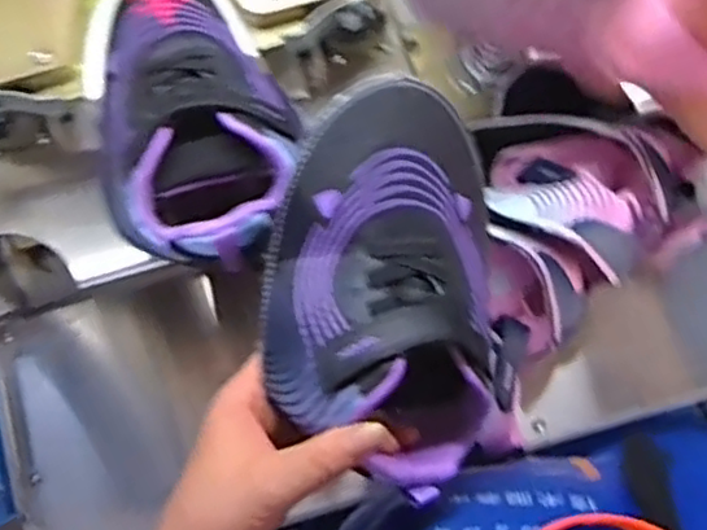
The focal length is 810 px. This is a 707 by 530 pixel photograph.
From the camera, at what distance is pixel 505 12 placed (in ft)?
0.695

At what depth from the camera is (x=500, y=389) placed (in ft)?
1.890

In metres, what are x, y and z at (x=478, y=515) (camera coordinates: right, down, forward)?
(0.065, 0.131, 0.428)

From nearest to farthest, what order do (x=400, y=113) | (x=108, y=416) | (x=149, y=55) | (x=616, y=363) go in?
(x=400, y=113), (x=149, y=55), (x=108, y=416), (x=616, y=363)

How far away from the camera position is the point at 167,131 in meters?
0.431

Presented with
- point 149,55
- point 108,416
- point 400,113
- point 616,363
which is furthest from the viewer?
point 616,363

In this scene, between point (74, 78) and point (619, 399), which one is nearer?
point (74, 78)

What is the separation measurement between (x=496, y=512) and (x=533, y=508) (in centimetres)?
2.1

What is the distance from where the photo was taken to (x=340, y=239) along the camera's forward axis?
409 millimetres

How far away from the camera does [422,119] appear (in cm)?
42.2

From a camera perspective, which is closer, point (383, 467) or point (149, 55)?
point (383, 467)

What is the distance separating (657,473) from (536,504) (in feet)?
0.442

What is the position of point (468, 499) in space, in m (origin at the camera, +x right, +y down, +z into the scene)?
(0.063, 0.128, 0.444)

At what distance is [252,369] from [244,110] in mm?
139

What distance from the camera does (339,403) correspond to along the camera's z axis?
0.386m

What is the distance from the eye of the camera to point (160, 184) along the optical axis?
1.443ft

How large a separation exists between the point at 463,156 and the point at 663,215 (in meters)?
0.244

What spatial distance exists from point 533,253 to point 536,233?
0.015 metres

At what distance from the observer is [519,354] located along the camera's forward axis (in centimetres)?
60.5

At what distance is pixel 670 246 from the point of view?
25.55 inches

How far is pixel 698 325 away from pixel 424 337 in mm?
981

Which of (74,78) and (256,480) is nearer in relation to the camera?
(256,480)

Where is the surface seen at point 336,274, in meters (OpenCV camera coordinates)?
(-0.008, 0.005, 0.407)
